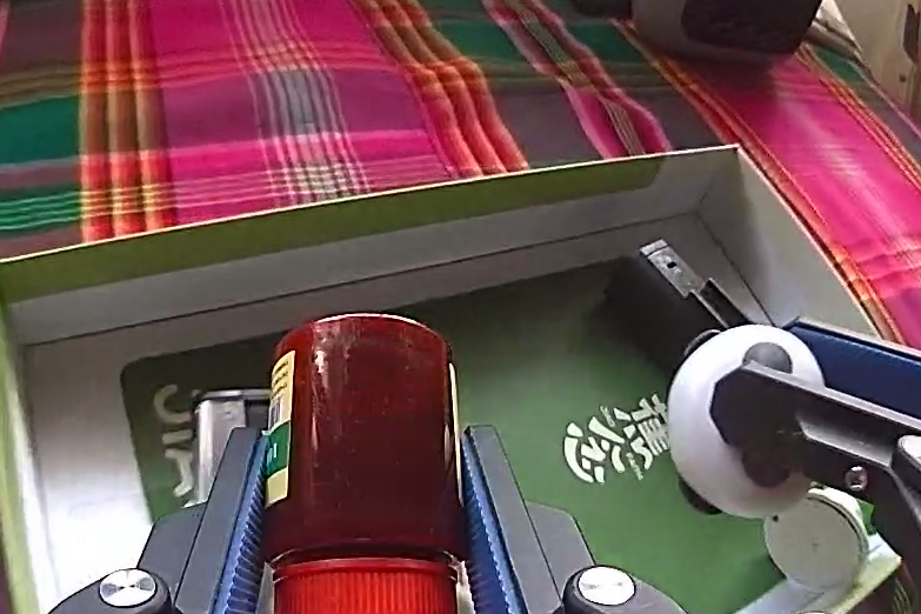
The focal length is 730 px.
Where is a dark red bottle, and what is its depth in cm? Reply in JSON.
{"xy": [361, 538], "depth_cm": 9.4}
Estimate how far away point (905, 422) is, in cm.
10.6
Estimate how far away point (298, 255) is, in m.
0.191
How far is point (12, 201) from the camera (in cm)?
21.4
